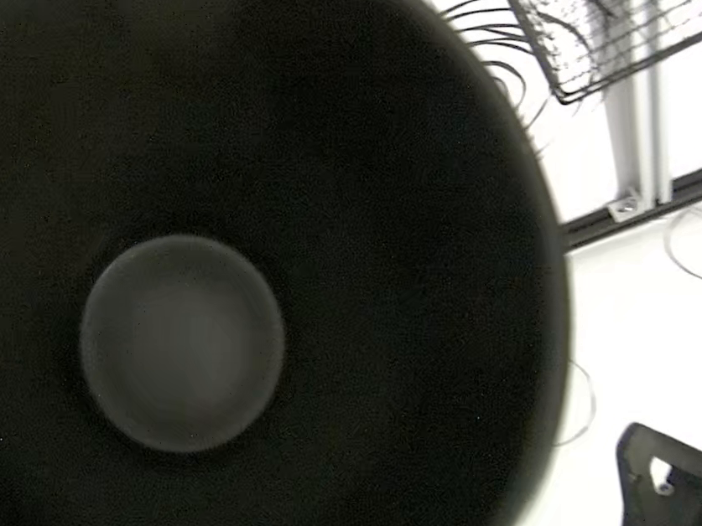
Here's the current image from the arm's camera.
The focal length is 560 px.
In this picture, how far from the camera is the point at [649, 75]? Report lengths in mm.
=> 675
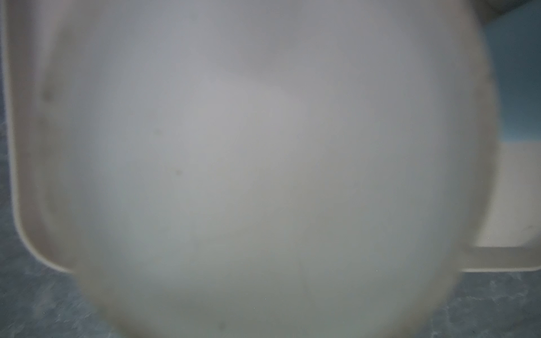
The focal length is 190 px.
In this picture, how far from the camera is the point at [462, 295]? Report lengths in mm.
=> 157
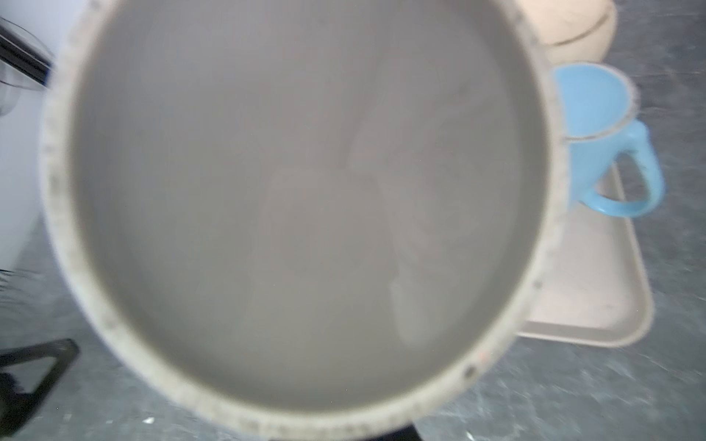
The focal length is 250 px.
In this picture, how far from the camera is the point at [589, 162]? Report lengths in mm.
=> 149
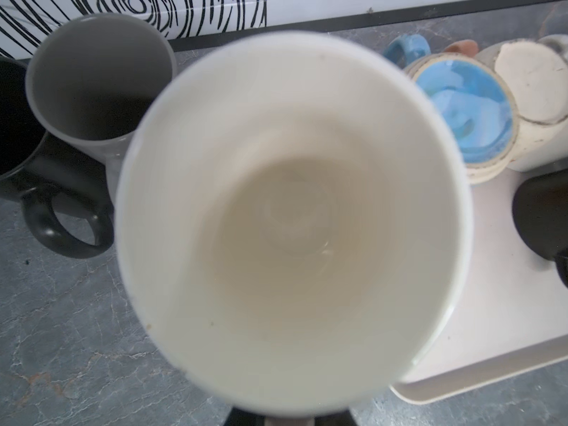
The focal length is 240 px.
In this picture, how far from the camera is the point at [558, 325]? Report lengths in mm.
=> 229
